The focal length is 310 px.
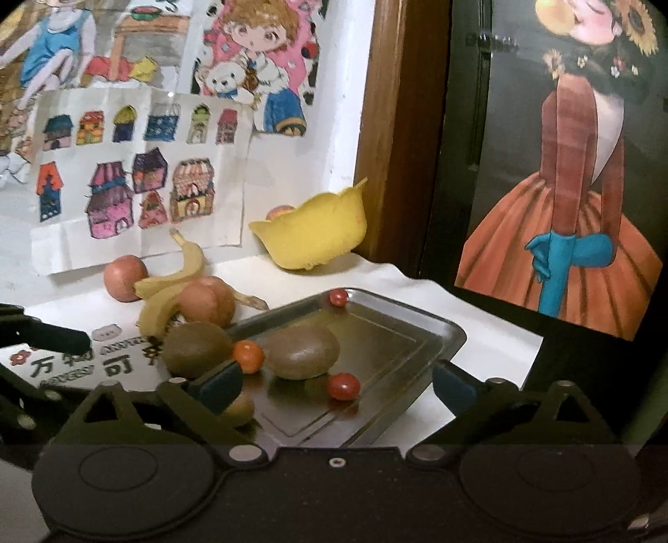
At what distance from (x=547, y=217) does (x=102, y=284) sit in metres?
0.922

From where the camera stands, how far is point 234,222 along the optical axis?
53.5 cm

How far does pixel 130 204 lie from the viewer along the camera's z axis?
0.380m

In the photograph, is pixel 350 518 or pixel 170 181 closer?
pixel 350 518

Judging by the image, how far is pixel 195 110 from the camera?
39.5 cm

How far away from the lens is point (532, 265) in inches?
26.79

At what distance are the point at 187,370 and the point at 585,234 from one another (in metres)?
0.844

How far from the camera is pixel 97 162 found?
0.315 m

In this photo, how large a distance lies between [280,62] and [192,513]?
2.064 ft

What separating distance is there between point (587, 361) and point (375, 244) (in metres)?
0.701

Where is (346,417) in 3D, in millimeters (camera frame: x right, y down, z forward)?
(7, 106, 241)

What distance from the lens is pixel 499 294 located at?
746 mm

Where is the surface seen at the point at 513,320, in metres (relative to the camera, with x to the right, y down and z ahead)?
(0.474, 0.085, 0.748)

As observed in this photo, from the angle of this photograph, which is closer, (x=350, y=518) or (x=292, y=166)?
(x=350, y=518)

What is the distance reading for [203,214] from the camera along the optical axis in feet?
1.586

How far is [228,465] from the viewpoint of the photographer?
51 mm

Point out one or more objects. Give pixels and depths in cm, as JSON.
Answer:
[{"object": "orange-skirted figure painting", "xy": [572, 217], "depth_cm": 59.4}, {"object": "white wall", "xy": [292, 167], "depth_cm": 58.6}]

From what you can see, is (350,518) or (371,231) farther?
(371,231)
